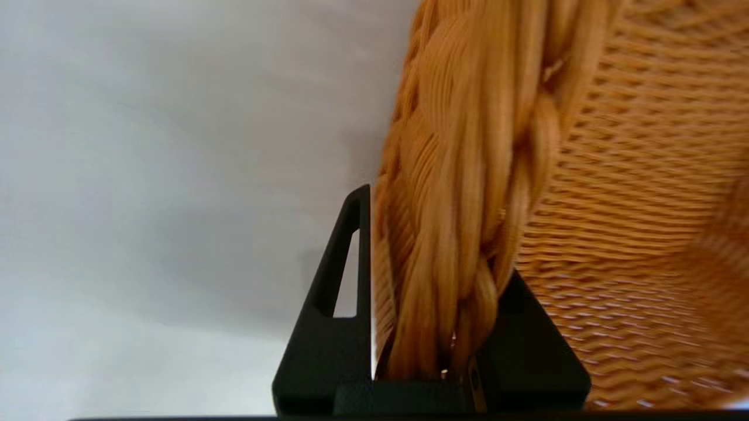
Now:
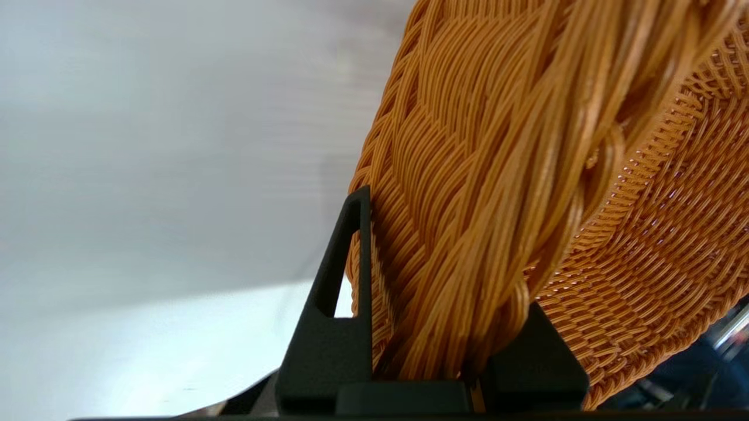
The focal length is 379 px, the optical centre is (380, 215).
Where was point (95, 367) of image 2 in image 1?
out of view
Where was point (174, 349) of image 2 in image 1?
out of view
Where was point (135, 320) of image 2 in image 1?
out of view
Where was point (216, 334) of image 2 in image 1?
out of view
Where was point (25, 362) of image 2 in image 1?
out of view
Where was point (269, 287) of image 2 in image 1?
out of view
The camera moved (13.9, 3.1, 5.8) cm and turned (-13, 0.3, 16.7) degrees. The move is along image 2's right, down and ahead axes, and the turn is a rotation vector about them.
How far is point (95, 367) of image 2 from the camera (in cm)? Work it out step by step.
Same point in image 1: out of view, so can't triangulate
Estimated depth ≈ 21.4 cm
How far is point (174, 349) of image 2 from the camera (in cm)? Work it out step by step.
Same point in image 1: out of view, so can't triangulate
Estimated depth ≈ 23.7 cm
